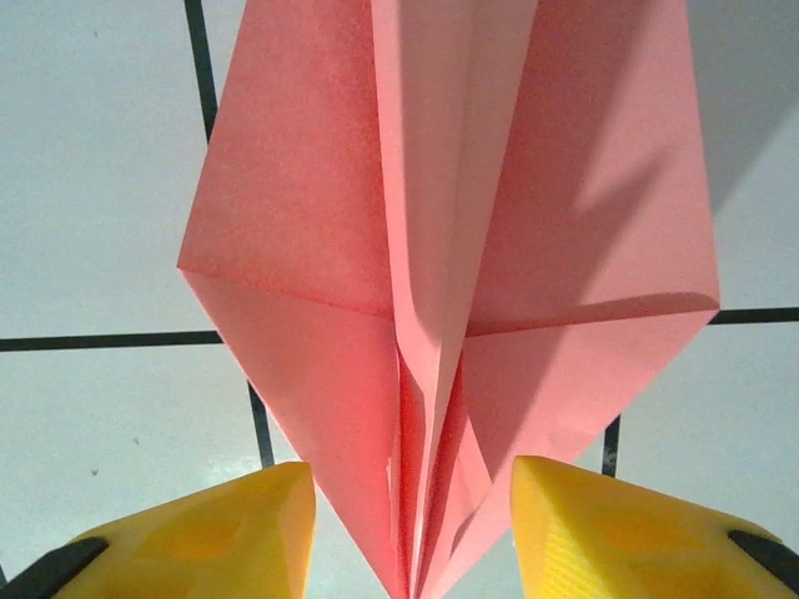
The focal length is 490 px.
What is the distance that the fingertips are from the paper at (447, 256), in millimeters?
45
